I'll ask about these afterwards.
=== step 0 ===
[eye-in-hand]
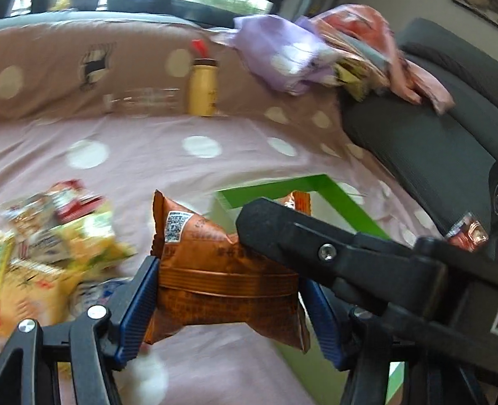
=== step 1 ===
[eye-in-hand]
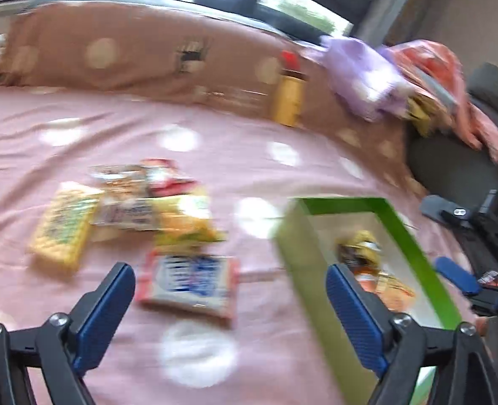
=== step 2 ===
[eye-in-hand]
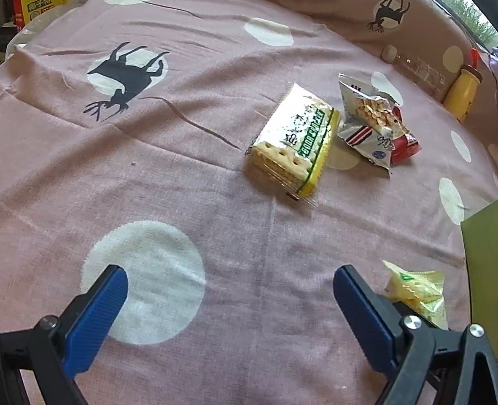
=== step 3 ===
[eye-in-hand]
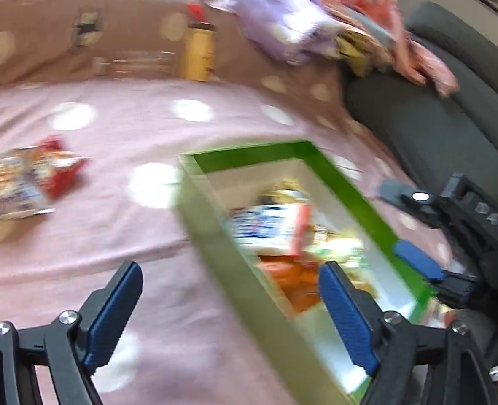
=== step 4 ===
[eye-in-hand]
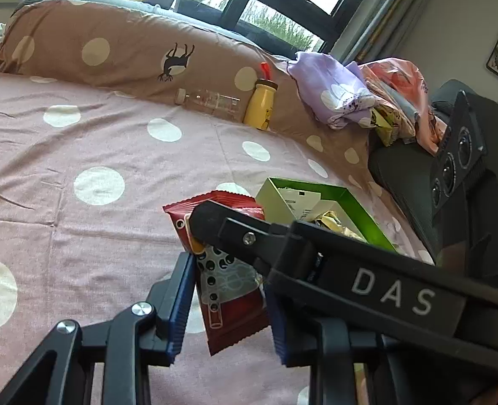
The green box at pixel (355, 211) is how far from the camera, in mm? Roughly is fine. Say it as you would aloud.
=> four hundred forty-six millimetres
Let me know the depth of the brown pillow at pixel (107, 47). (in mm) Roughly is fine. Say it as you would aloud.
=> four hundred forty-seven millimetres
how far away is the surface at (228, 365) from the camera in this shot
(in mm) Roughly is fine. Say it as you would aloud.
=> two hundred two millimetres
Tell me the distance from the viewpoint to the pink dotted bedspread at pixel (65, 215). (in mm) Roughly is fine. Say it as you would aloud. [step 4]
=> two hundred thirty millimetres
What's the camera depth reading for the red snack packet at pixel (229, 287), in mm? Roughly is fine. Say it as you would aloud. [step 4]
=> one hundred twenty millimetres
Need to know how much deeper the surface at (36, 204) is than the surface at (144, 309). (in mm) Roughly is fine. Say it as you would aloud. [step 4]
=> one hundred forty-one millimetres
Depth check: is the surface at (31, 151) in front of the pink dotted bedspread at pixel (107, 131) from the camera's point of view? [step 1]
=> yes
